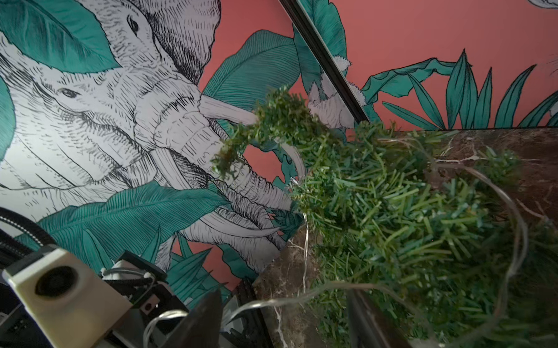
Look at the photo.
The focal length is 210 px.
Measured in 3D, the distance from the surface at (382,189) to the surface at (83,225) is 30.0 inches.
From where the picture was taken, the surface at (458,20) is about 16.8 inches away.
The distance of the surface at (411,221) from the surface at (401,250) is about 0.8 inches.
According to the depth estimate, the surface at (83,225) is 22.8 inches from the camera.
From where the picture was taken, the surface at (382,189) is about 5.7 inches away.
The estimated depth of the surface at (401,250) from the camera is 4.7 inches.
